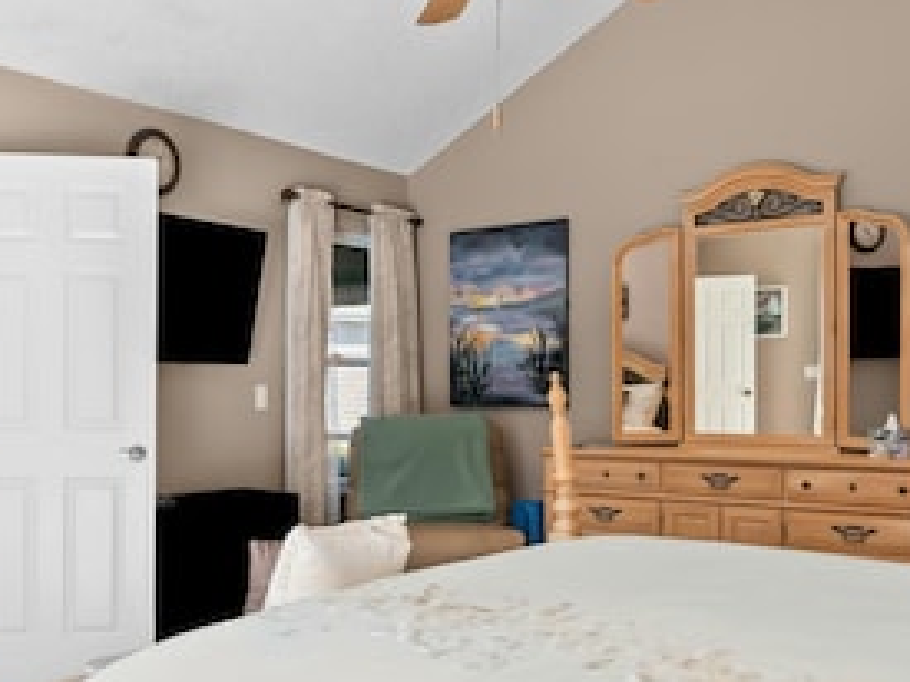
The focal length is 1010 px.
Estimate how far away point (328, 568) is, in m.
2.216
